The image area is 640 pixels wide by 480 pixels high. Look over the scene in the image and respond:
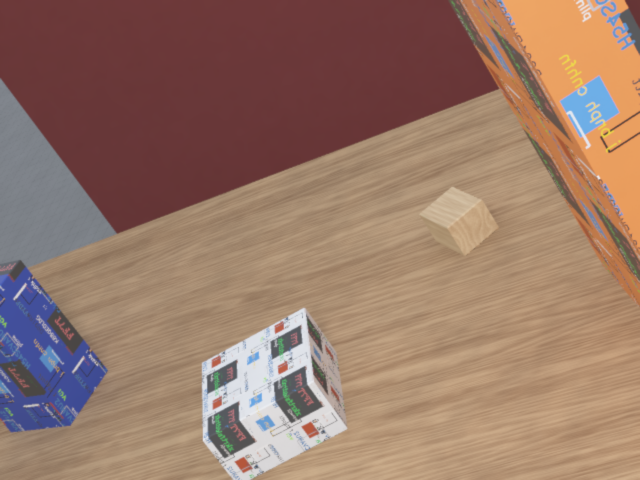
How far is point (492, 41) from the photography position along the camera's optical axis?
0.973 metres

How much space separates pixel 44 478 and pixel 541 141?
53.3cm

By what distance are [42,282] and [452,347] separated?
1.982 feet

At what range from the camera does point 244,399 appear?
118.3 centimetres

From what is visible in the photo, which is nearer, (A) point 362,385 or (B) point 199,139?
(A) point 362,385

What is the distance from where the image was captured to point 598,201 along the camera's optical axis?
3.151 ft

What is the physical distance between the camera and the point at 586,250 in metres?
1.192

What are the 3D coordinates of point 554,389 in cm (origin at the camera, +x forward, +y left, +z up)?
(108.5, -15.2, -9.7)

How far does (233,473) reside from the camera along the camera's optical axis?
1.186 m

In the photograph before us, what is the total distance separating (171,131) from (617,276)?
0.842 metres

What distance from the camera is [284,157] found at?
6.070ft

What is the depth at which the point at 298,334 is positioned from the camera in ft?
3.982

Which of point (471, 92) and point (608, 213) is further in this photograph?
point (471, 92)

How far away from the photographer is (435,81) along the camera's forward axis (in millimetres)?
1748

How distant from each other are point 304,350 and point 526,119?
24.9 centimetres

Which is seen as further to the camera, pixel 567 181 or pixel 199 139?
pixel 199 139

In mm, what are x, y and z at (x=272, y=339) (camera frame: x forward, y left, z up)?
(1228, 35, -73)
